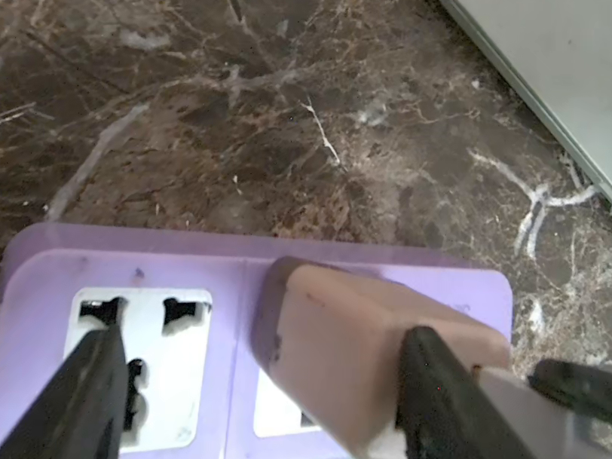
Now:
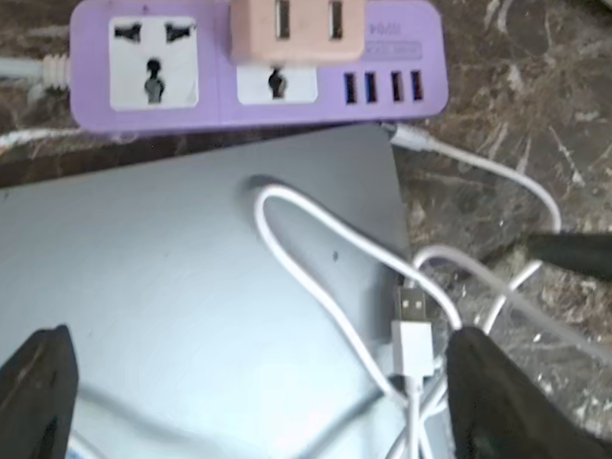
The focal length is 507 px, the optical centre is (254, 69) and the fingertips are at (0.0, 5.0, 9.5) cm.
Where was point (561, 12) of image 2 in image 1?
[587, 231]
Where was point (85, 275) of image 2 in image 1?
out of view
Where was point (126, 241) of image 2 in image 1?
out of view
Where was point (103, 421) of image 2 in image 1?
out of view
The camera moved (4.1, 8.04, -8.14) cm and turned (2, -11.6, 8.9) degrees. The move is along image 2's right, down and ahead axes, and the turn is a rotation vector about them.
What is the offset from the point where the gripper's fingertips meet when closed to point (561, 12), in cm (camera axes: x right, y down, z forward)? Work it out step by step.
Match in image 1: (587, 231)
Lens distortion: small
Corrected for the turn = (587, 231) rotated by (-2, 11.6, -8.9) degrees = (793, 210)
Shift in x = 793 - 561 = 232 px
Pixels from centre = 793 - 254 = 539 px
Depth = (focal length * move right - pixels from centre * move ahead) / shift = (507 * 4.1 - 539 * (-8.14)) / 232 = (2078.7 - (-4387.46)) / 232 = 6466.16 / 232 = 27.9 cm
Right of the camera ~ 17.0 cm
Down from the camera ~ -3.0 cm
From the fingertips = (right, down, depth) - fingertips = (17.0, -3.0, 27.9) - (0.0, 5.0, 9.5) = (17.0, -8.0, 18.4) cm
Is that point where the fingertips would close? no
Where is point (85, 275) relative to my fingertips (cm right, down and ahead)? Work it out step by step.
Match in image 1: out of view, so can't triangulate
Estimated depth ~ 19.5 cm
Right of the camera ~ -6.5 cm
Down from the camera ~ 7.4 cm
From the fingertips = (right, down, depth) - fingertips = (-6.5, 7.4, 19.5) - (0.0, 5.0, 9.5) = (-6.5, 2.4, 10.0) cm
Is that point where the fingertips would close? no
